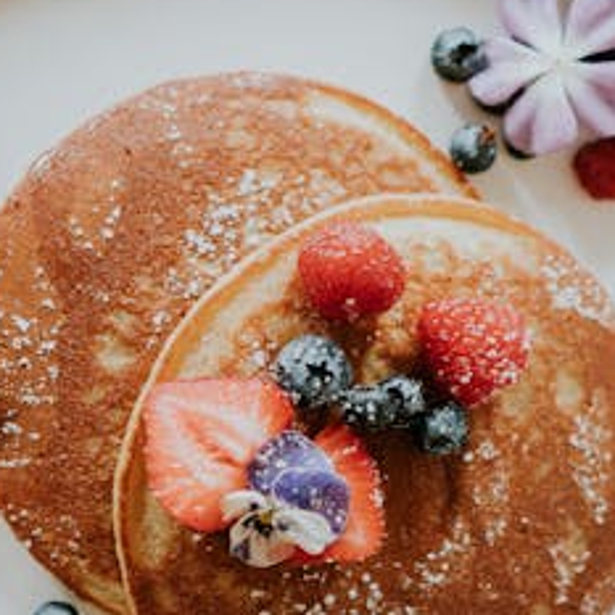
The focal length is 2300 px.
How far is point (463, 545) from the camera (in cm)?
54.0
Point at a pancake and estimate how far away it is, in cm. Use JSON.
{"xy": [450, 518], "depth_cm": 53.9}
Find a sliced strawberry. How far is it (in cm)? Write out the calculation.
Location: (207, 442)
Edge pixels: (164, 508), (254, 378)
Size in the image = √((254 − 164)² + (508 − 378)²) = 158 px
Real size ≈ 3.5 cm
Depth = focal length × real size / size in the image = 2300 × 3.5 / 158 = 50.9 cm
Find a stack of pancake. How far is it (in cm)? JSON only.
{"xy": [228, 302], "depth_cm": 52.8}
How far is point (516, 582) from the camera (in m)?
0.543
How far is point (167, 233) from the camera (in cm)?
54.2
